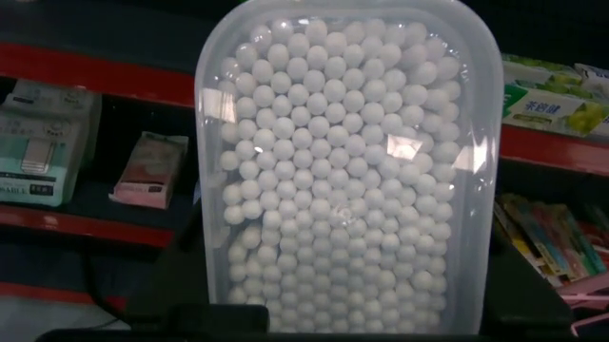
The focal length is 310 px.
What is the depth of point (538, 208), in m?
0.82
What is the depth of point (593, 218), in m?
0.85
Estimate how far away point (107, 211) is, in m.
0.68
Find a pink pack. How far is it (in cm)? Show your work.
Pixel: (145, 186)
Edge pixels: (128, 161), (176, 178)
Apparent size = √((176 - 128)² + (178 - 161)²) = 51 px
True size ≈ 12.5 cm
Depth = focal length · true size / apparent size = 310 · 12.5 / 51 = 76.0 cm
